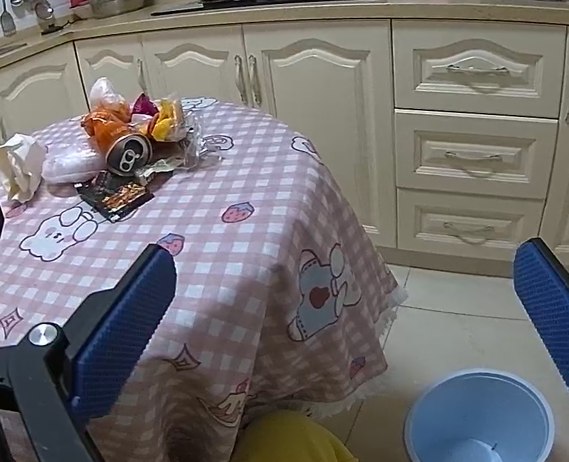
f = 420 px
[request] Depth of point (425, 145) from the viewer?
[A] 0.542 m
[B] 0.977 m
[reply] [B] 0.977 m
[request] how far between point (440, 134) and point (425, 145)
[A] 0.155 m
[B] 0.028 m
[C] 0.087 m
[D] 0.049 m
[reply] [D] 0.049 m
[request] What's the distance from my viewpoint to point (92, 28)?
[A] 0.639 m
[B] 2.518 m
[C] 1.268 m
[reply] [C] 1.268 m
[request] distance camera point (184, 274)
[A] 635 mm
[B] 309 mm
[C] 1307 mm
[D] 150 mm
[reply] [B] 309 mm
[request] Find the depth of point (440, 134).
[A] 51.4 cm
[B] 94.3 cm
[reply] [B] 94.3 cm
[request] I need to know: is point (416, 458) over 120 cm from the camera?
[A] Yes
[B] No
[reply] [B] No
